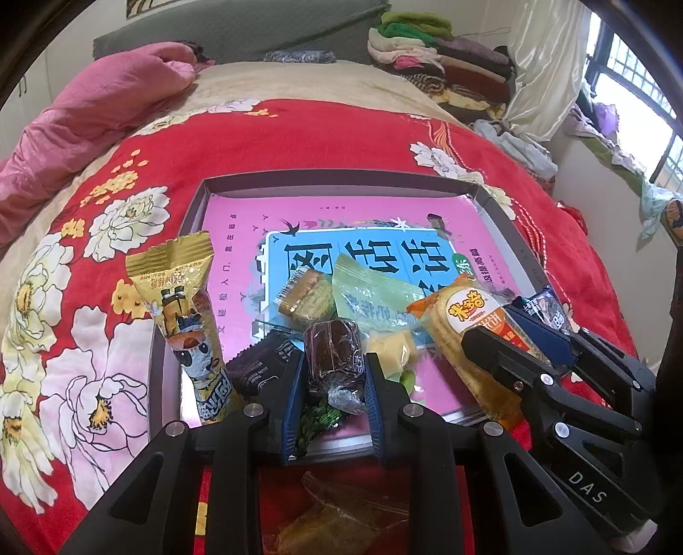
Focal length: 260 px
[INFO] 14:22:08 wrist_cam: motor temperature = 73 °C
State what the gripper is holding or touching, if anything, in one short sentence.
The gripper appears to be holding a dark brown item in a clear wrapper.
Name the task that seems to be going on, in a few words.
Picking or placing wrapped snacks
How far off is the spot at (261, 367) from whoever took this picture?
5.1 inches.
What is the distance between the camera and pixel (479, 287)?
5.9 inches.
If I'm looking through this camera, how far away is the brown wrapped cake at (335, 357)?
4.5 inches.
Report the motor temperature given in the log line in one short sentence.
The motor temperature is 73 °C.
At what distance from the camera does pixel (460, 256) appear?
8.9 inches.
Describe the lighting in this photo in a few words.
Daylight from a window at right
